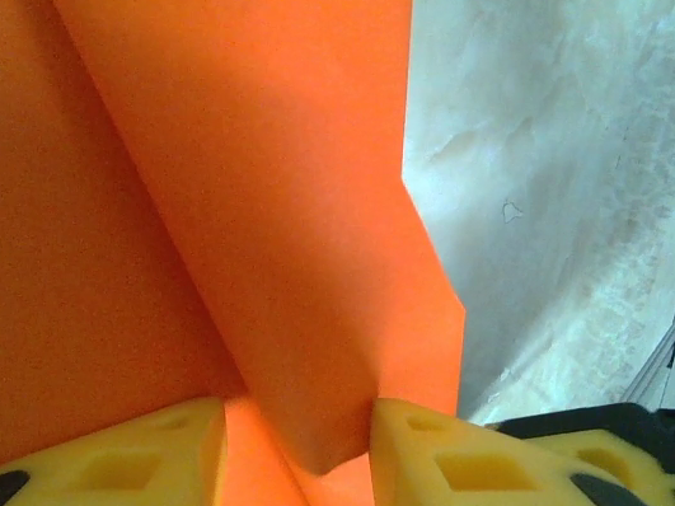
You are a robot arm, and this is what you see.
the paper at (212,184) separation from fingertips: 0.05 meters.
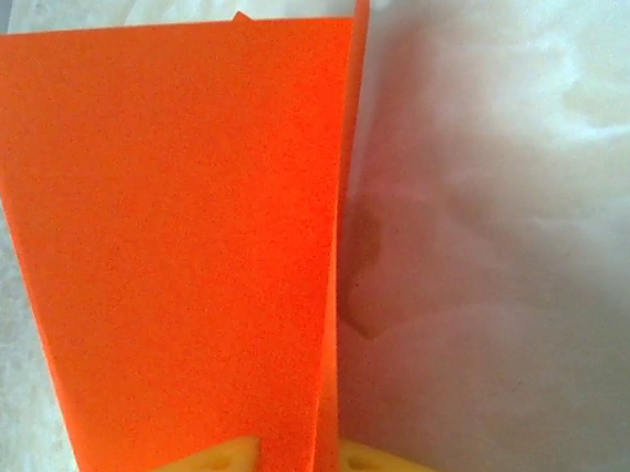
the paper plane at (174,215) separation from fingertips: 0.05 meters.
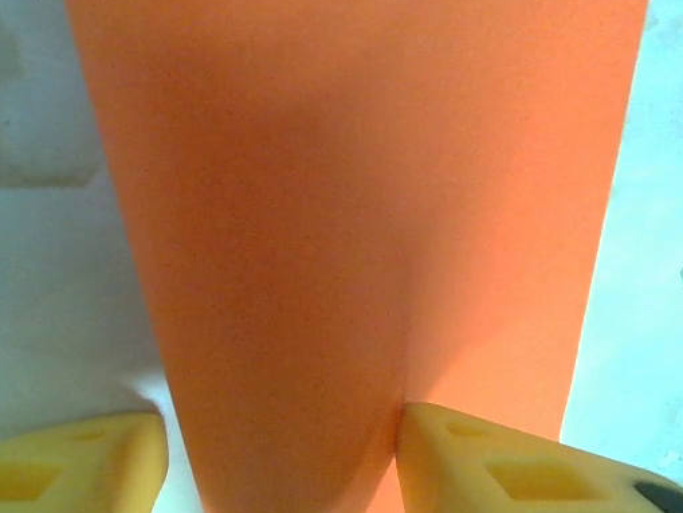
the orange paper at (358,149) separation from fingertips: 0.05 meters.
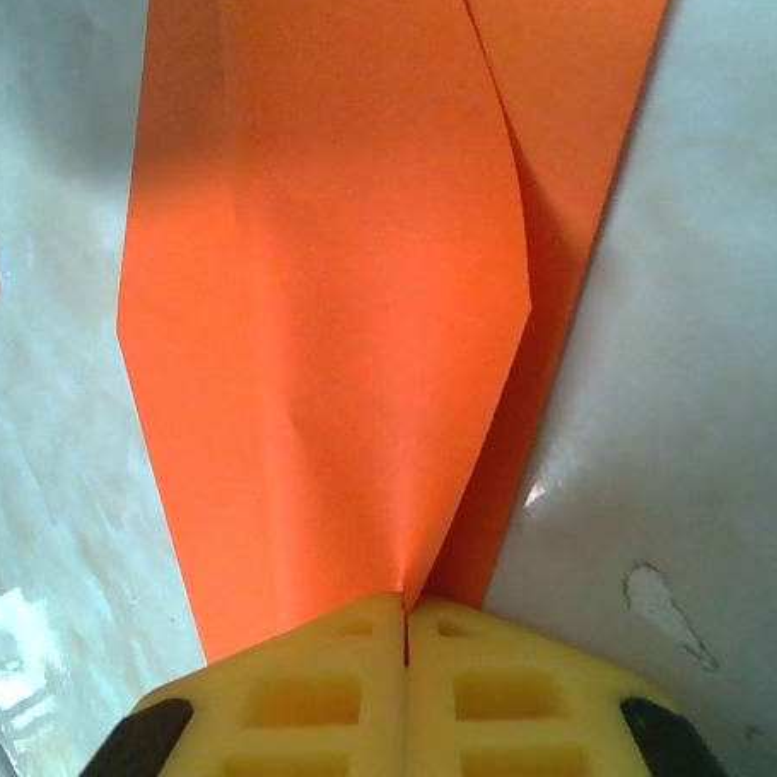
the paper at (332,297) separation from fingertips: 0.05 meters.
